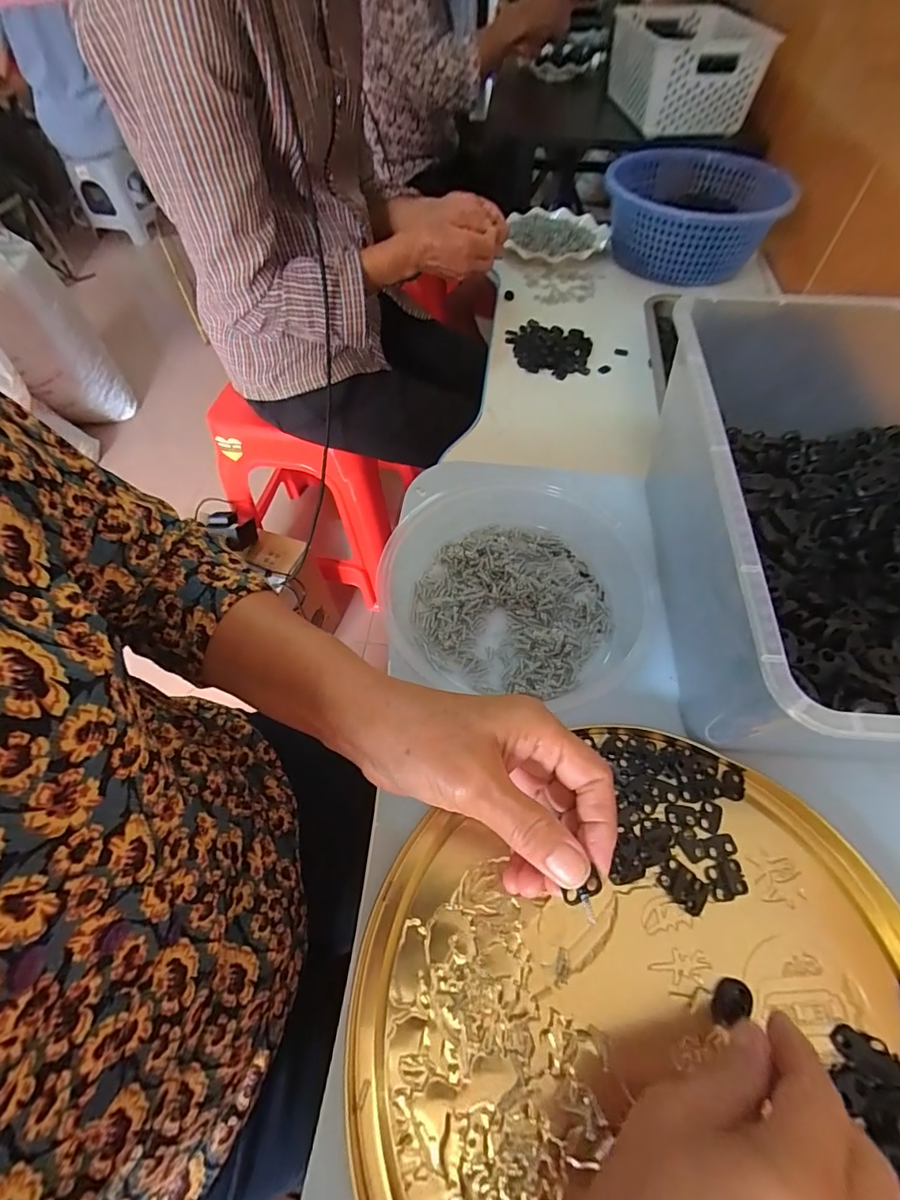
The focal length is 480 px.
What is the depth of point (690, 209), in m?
0.725
